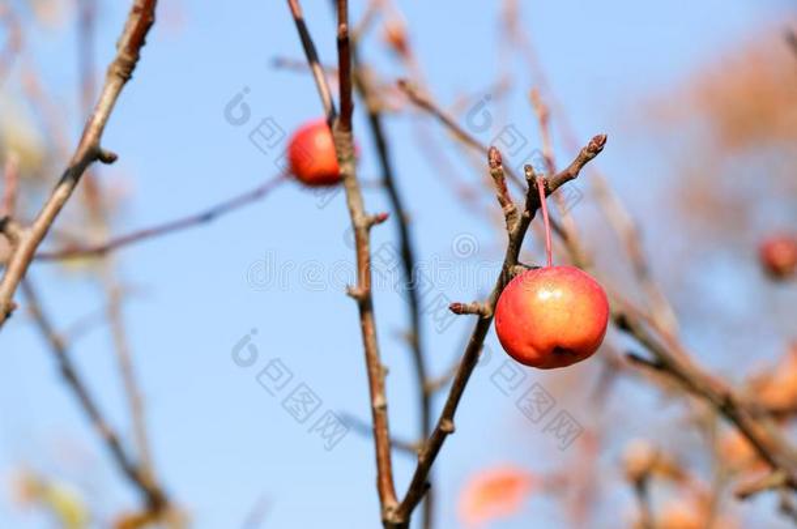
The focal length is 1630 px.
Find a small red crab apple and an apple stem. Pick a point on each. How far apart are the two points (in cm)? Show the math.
Small red crab apple: at (552, 312), depth: about 44.2 cm
Apple stem: at (545, 221), depth: about 47.6 cm
Gap in the image plane: about 2.6 cm
Depth gap = 47.6 - 44.2 = 3.4 cm
Distance = sqrt(gap in the image plane^2 + depth gap^2) = sqrt(2.6^2 + 3.4^2) = 4.3 cm
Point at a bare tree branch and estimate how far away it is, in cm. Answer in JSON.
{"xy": [490, 307], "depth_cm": 45.8}
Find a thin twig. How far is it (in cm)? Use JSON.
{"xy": [163, 227], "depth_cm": 65.2}
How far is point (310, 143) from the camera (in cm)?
68.0
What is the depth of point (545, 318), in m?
0.441
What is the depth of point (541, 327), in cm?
44.1
